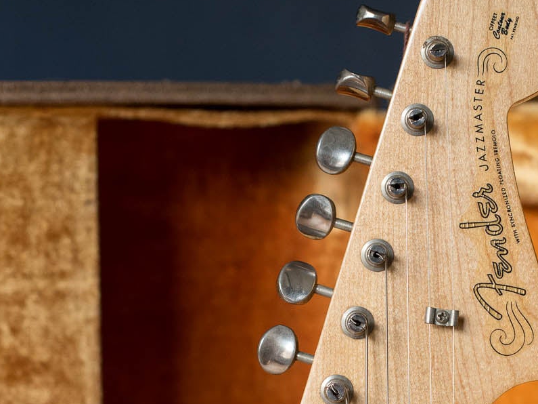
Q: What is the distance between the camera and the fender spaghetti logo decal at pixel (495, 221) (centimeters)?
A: 50.7 centimeters or so.
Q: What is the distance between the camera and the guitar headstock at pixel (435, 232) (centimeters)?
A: 50.8 centimeters or so.
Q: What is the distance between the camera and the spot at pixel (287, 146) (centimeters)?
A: 66.4 centimeters or so.
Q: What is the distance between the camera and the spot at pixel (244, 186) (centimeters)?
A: 66.8 centimeters or so.
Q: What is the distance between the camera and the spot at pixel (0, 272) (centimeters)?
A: 59.3 centimeters or so.
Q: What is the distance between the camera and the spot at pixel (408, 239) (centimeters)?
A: 50.9 centimeters or so.
